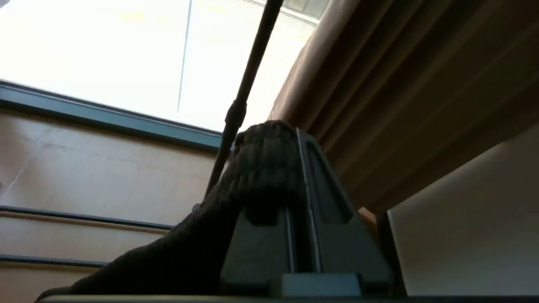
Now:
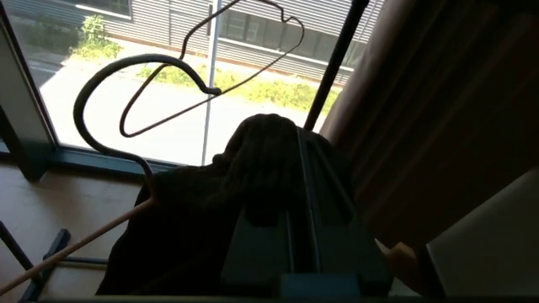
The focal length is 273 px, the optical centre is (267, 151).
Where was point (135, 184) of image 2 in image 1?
[82, 130]
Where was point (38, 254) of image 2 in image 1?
out of view
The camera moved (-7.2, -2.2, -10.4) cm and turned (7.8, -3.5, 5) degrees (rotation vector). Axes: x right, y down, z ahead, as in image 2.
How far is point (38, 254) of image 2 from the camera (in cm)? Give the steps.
Same point in image 1: out of view, so can't triangulate
Depth ≈ 97.0 cm
